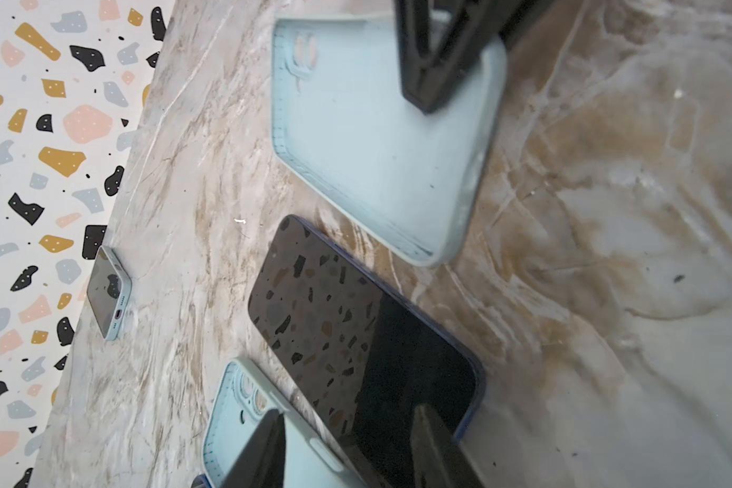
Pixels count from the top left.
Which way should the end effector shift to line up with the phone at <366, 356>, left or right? Right.
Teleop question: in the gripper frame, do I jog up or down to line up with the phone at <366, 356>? Down.
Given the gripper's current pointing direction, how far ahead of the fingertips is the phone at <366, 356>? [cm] 6.2cm.
